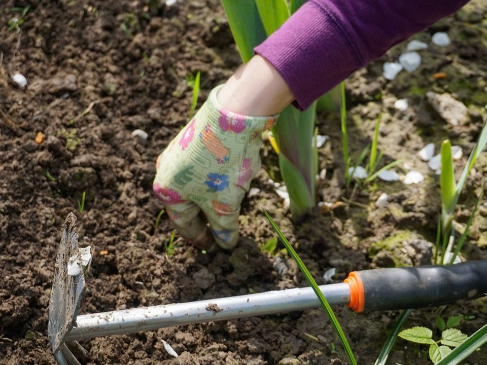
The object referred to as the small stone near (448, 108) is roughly 45 mm long.
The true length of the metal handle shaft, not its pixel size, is 192 mm.
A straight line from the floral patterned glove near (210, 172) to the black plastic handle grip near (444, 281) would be 185 mm long.
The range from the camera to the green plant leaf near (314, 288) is 563 mm.
